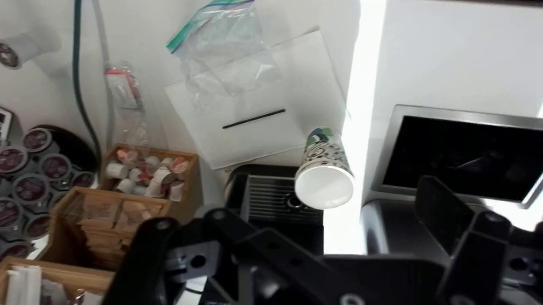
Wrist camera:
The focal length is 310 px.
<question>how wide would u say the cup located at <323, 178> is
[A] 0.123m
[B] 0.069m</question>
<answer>[B] 0.069m</answer>
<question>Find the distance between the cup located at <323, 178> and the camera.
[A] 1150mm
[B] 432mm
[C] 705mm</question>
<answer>[B] 432mm</answer>
